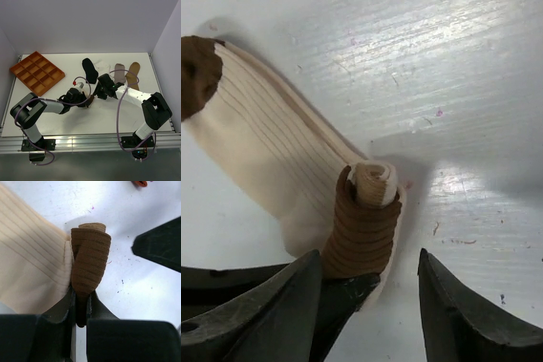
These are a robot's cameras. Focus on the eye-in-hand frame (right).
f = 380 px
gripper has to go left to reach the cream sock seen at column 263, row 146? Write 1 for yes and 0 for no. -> 1
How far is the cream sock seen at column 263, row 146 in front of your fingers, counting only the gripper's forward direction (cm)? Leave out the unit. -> 9.8
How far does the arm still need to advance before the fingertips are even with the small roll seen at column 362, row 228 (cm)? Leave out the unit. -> 3.3
